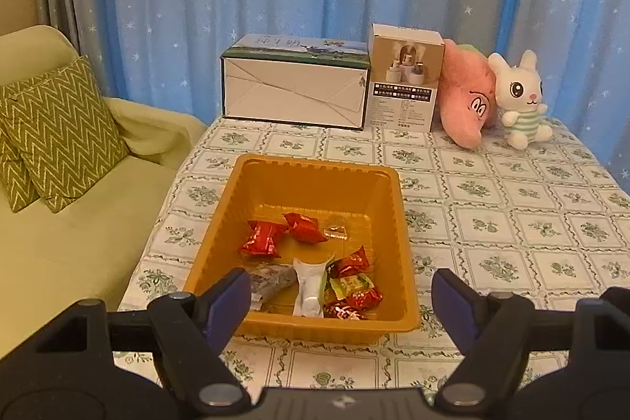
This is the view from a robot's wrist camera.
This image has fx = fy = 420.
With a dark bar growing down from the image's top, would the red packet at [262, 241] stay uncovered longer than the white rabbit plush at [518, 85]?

yes

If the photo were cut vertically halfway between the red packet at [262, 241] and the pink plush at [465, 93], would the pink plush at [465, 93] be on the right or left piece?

right

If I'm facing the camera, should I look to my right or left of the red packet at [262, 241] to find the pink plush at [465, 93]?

left

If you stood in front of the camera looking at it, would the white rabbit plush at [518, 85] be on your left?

yes

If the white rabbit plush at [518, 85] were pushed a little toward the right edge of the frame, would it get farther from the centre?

yes

